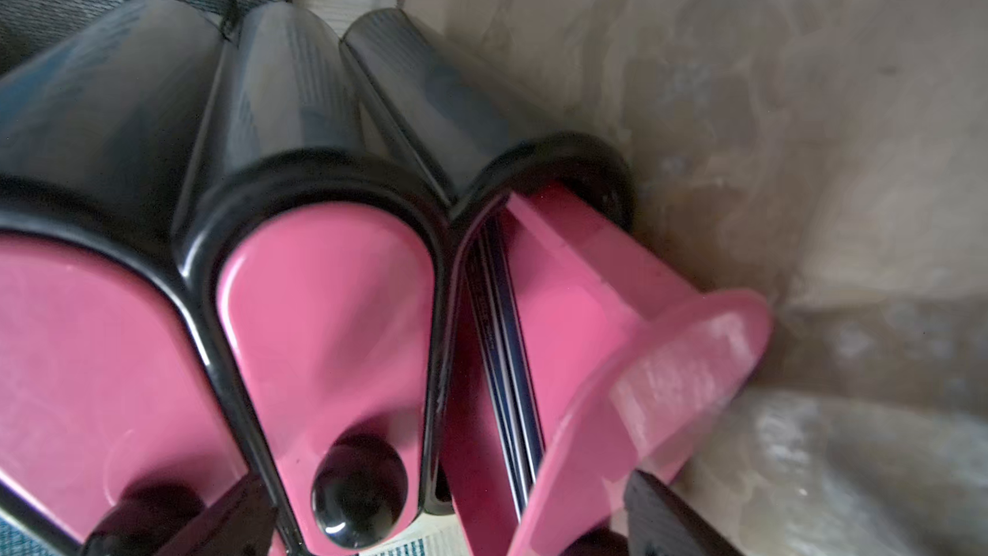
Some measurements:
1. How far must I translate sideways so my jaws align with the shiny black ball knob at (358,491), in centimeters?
2.5 cm left
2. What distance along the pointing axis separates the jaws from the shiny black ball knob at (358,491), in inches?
~0.4 in
